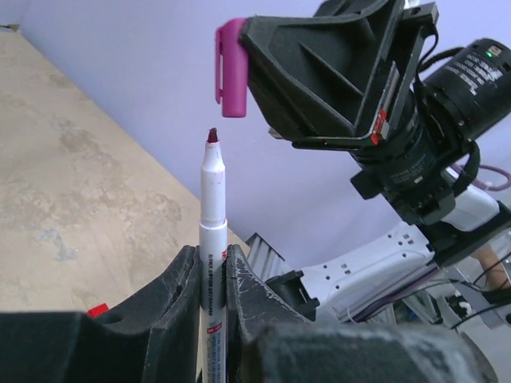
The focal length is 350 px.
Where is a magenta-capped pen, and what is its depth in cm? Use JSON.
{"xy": [233, 71], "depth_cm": 15.1}
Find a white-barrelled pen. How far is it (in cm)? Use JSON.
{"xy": [211, 219], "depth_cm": 11.6}
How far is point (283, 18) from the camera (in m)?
0.158
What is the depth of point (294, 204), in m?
0.780
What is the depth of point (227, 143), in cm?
76.2
